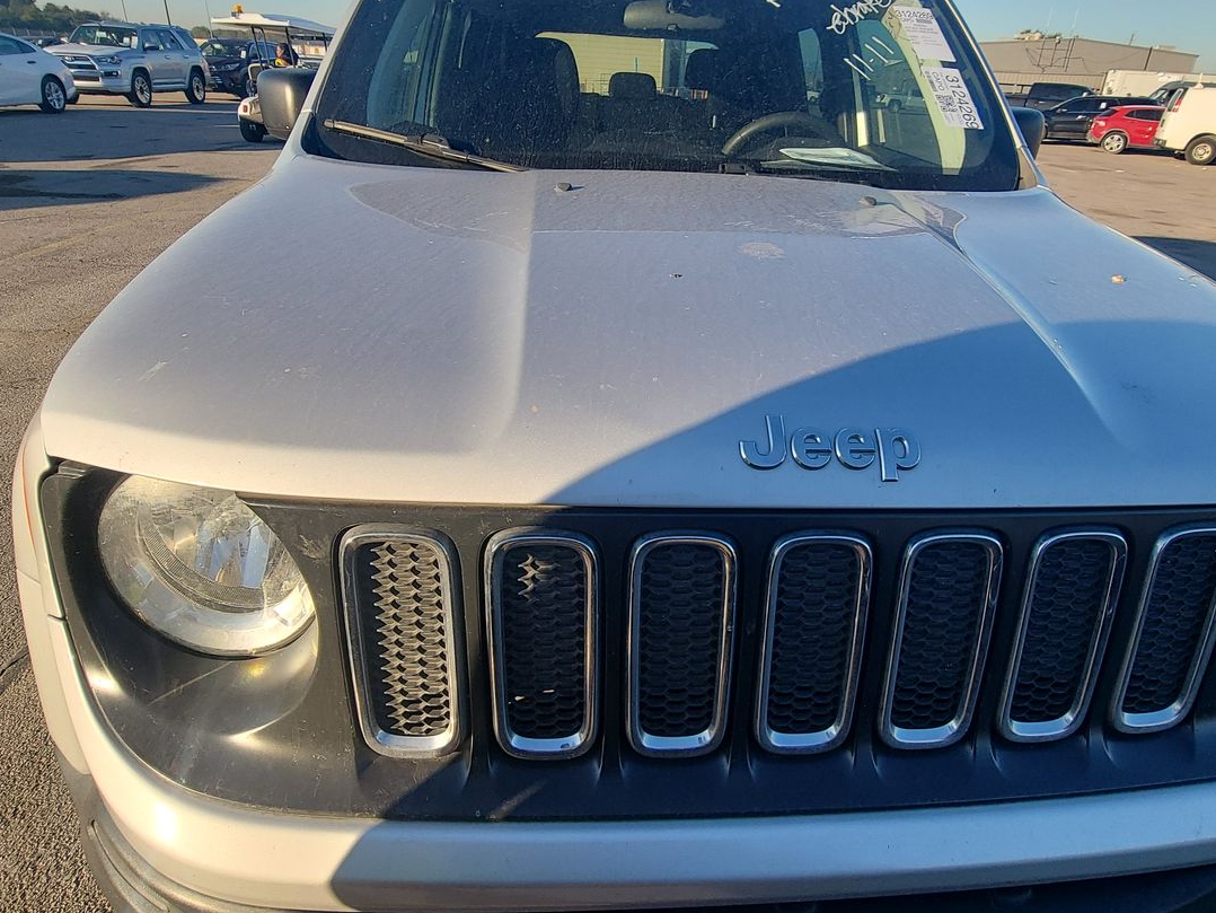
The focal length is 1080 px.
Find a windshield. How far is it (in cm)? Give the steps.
Position in the image: (663, 62)
Endpoints: (344, 41), (994, 95)
Size in the image = √((994 - 344)² + (95 - 41)²) = 652 px
True size ≈ 120.9 cm
Depth = focal length · true size / size in the image = 1080 · 120.9 / 652 = 200.3 cm
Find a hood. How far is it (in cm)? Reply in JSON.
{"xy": [702, 353], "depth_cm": 107.6}
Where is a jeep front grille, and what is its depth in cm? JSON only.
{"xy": [783, 637], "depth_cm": 102.0}
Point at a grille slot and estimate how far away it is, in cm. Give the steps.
Position in the image: (544, 640)
Endpoints: (539, 530), (548, 757)
Size in the image = √((548 - 539)² + (757 - 530)²) = 227 px
True size ≈ 20.8 cm
Depth = focal length · true size / size in the image = 1080 · 20.8 / 227 = 99.0 cm
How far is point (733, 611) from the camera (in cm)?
98.6
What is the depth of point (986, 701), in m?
1.07
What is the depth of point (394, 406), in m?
0.99
